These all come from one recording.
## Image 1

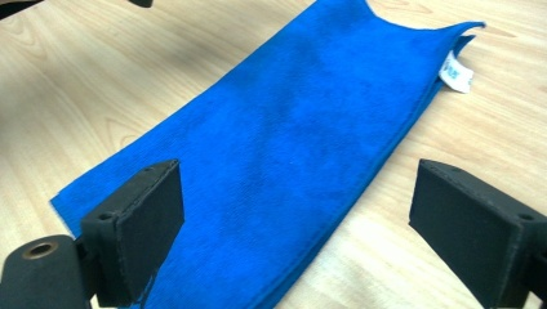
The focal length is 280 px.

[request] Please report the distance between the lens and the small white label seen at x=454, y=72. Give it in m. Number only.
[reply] 0.210
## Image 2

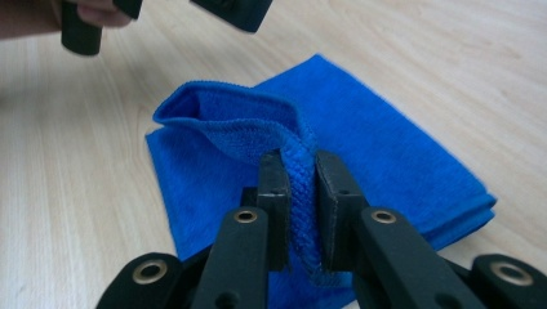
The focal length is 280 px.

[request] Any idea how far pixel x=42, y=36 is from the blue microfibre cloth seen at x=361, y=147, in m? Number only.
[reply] 0.378
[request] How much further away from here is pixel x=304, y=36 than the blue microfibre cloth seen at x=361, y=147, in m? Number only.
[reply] 0.118
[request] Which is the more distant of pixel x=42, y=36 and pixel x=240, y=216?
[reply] pixel x=42, y=36
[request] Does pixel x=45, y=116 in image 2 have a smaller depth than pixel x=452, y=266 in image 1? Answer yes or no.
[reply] no
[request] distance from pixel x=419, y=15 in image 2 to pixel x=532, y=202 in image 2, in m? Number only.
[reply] 0.214
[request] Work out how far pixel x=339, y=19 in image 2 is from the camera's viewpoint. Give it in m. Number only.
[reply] 0.291
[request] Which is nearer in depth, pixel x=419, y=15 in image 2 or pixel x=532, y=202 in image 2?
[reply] pixel x=532, y=202 in image 2
